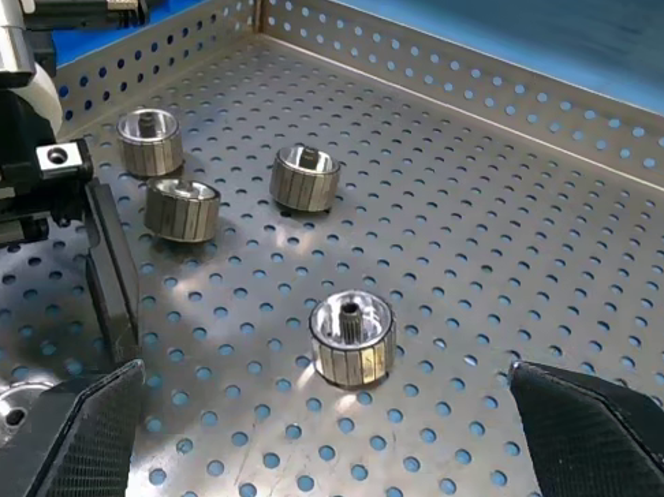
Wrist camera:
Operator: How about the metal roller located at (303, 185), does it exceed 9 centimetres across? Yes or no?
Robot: No
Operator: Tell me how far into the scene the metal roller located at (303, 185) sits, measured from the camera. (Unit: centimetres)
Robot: Its depth is about 27.7 centimetres.
